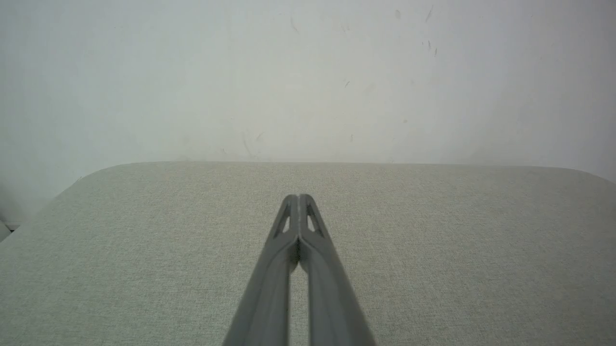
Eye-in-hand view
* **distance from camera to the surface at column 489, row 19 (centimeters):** 46
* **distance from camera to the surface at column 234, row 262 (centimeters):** 25
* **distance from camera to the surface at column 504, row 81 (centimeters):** 53
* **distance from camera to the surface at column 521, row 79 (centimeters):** 53
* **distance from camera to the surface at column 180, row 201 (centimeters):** 34
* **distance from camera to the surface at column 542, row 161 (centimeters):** 66
